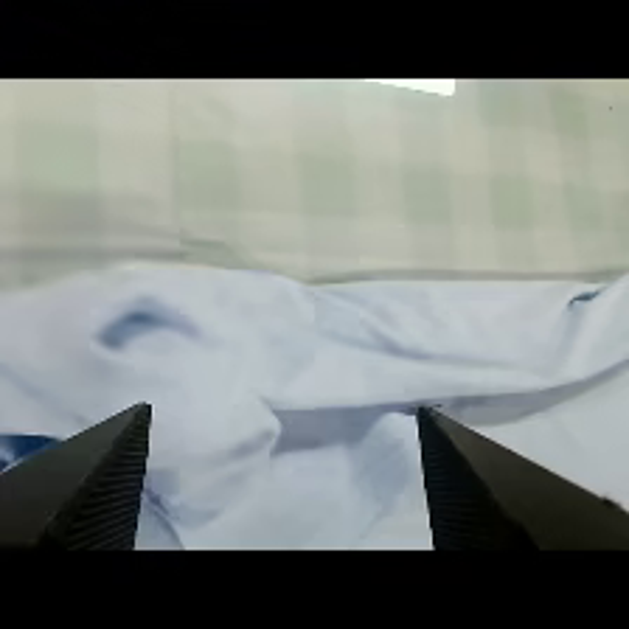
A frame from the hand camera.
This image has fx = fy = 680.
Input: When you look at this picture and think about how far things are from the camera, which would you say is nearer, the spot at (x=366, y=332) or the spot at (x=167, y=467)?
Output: The spot at (x=167, y=467).
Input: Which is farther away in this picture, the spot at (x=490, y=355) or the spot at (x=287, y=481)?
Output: The spot at (x=490, y=355).
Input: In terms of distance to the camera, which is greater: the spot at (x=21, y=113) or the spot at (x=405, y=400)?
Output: The spot at (x=405, y=400).
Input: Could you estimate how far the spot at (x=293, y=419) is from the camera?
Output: About 0.352 m.
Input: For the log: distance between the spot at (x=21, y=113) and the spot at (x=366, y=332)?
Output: About 0.209 m.
